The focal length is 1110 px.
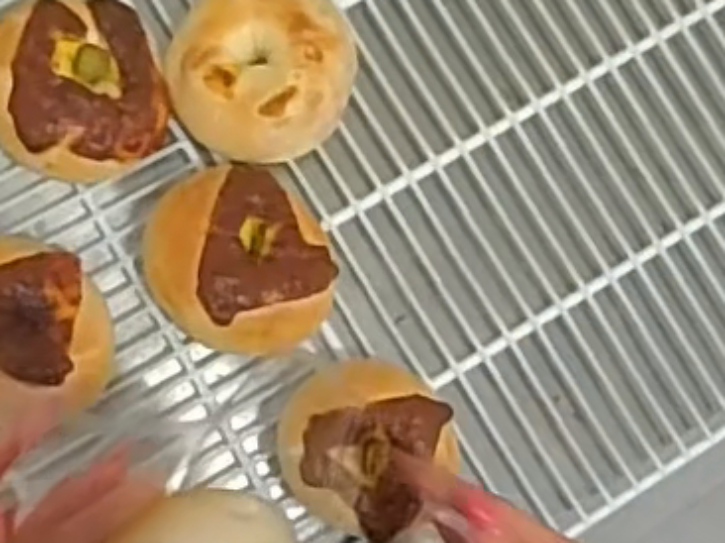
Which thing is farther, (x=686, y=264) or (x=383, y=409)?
(x=686, y=264)

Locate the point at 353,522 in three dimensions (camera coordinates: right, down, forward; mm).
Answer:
(-5, 144, 630)

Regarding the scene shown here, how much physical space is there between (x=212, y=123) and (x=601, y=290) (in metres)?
0.265

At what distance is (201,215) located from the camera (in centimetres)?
63.3

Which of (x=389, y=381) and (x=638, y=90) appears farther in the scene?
(x=638, y=90)

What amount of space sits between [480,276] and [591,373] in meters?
0.094

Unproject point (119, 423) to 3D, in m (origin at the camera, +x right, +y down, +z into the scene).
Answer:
(-0.143, 0.089, 0.649)

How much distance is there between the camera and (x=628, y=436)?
0.695 metres

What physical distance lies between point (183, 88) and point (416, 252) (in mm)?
173

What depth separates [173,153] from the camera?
0.694 meters

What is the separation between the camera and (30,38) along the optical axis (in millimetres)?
638

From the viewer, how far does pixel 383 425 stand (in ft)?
2.032

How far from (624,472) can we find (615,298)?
113 mm

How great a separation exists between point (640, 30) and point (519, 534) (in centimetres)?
40.4

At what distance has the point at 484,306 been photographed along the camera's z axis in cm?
70.4

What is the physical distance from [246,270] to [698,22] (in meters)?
0.360

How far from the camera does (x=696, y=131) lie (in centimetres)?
75.2

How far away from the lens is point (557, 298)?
709mm

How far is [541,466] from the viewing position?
682 mm

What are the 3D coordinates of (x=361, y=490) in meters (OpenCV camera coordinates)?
(-0.001, 0.122, 0.609)
